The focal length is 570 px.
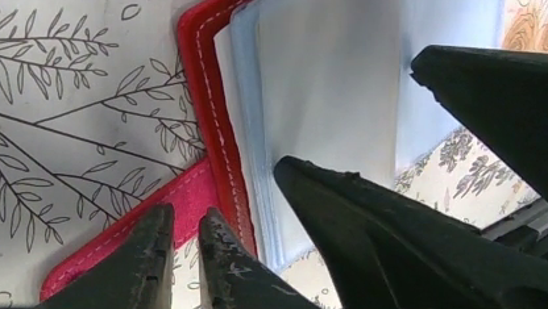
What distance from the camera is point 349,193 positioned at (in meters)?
0.144

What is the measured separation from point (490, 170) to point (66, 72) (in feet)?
0.870

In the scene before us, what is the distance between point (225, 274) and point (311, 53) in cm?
8.8

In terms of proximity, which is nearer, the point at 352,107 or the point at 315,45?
the point at 315,45

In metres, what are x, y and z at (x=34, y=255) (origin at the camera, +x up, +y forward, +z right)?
(-0.023, 0.125, -0.055)

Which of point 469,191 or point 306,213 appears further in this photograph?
point 469,191

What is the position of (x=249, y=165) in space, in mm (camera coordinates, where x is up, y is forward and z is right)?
(-3, 164, -8)

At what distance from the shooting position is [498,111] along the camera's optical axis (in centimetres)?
19.1

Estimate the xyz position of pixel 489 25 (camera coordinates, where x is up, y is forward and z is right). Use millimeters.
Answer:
(52, 242, 86)

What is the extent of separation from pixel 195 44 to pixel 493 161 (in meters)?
0.234

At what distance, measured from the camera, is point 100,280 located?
0.293 ft

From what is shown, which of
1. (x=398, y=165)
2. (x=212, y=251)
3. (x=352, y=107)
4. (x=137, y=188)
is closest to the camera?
(x=212, y=251)

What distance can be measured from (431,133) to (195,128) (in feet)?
0.407

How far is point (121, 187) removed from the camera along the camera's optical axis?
0.137 metres

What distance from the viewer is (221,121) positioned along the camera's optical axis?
0.493 ft

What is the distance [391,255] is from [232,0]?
2.85 inches

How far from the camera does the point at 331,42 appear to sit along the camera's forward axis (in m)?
0.171

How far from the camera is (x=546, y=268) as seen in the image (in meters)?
0.114

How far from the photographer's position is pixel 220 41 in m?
0.140

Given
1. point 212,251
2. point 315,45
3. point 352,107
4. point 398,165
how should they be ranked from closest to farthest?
1. point 212,251
2. point 315,45
3. point 352,107
4. point 398,165

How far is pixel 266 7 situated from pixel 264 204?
6.0cm

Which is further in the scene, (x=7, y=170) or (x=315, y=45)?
(x=315, y=45)

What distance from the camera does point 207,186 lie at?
0.159m
